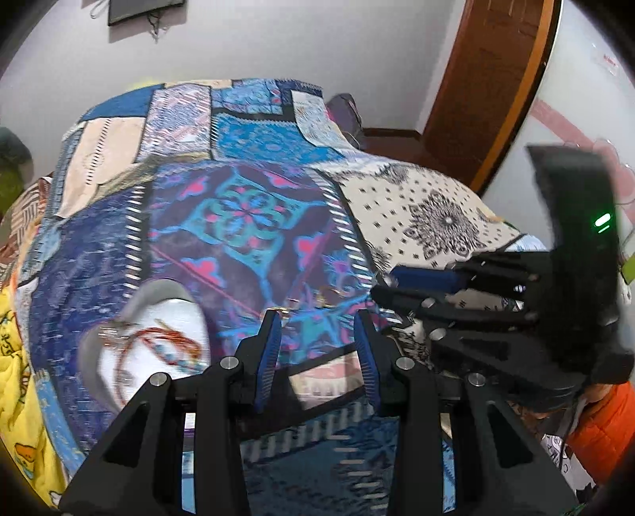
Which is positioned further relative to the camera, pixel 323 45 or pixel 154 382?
pixel 323 45

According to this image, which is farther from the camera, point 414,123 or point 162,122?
point 414,123

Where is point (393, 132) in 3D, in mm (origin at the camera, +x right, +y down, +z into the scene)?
(651, -1075, 1873)

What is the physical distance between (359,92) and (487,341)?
1.824 meters

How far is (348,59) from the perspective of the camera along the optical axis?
119.0cm

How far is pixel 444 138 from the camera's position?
1.656 m

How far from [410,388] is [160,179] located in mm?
282

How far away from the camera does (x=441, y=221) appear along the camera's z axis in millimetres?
252

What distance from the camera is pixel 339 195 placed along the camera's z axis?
260 millimetres

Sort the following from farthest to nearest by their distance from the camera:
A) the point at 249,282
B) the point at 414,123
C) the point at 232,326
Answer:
the point at 414,123 > the point at 249,282 > the point at 232,326

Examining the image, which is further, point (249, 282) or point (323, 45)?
point (323, 45)

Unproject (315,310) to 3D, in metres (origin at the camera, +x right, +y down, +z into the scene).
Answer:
(-0.003, 0.043, 0.191)

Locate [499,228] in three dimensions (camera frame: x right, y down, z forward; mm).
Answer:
(246, -38, 263)

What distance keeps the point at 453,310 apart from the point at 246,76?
1473 millimetres

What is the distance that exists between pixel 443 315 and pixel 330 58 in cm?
162.1

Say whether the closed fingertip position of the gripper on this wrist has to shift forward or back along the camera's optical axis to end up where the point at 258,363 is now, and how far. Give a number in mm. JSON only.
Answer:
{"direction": "back", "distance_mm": 49}

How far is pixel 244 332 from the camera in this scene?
163 mm

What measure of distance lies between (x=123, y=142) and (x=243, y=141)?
287 mm

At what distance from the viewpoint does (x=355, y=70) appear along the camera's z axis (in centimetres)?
127.5

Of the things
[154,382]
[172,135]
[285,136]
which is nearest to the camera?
[154,382]

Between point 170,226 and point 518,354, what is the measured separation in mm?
256

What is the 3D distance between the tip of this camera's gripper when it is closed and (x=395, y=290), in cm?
5.7

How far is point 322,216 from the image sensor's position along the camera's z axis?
23.9 centimetres

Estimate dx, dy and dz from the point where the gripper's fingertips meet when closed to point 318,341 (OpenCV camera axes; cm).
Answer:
(0.0, 2.9, 4.2)

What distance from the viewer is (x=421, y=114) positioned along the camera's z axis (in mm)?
1810

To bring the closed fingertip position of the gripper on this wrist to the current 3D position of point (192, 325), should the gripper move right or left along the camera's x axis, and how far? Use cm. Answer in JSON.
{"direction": "left", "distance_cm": 7.8}

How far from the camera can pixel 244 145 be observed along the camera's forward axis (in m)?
0.462
